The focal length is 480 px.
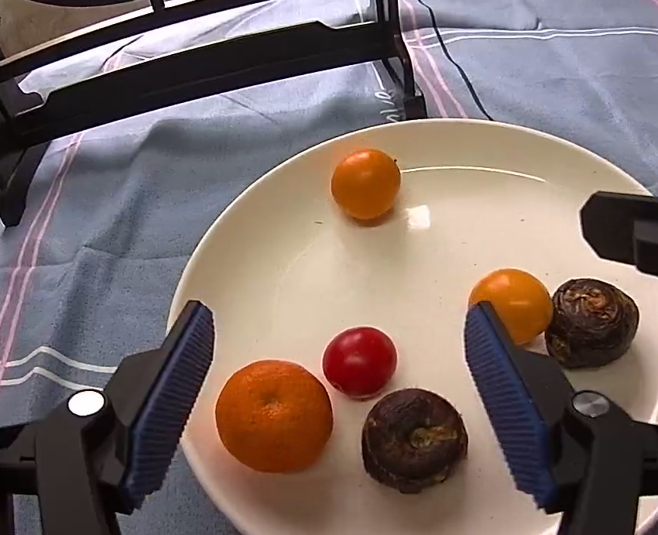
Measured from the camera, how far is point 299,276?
25.0 cm

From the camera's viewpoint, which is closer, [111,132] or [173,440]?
[173,440]

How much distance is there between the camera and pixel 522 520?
6.20 inches

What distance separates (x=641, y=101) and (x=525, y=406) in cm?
35.3

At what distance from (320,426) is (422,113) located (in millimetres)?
237

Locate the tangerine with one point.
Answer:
(272, 416)

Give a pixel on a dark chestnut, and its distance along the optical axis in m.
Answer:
[413, 440], 0.168 m

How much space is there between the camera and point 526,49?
1.244 ft

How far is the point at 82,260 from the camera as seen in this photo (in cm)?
26.9

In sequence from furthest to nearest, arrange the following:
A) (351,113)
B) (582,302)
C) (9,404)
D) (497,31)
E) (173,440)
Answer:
(497,31)
(351,113)
(9,404)
(582,302)
(173,440)

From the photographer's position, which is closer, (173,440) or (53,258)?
(173,440)

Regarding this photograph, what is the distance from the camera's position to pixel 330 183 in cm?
27.2

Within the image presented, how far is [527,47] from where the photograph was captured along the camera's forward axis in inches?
15.00

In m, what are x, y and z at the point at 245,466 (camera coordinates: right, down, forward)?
(-0.033, 0.081, 0.178)

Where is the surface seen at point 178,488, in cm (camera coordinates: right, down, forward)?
(-6.7, 10.2, 19.1)

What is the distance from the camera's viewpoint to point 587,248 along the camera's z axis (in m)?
0.230

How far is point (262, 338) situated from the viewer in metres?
0.228

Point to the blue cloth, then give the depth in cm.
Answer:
(577, 53), 36.5 cm

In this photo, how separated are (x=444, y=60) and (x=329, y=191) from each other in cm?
20.6

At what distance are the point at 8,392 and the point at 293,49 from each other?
0.313m

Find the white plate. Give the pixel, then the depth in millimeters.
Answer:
(266, 269), 249 millimeters
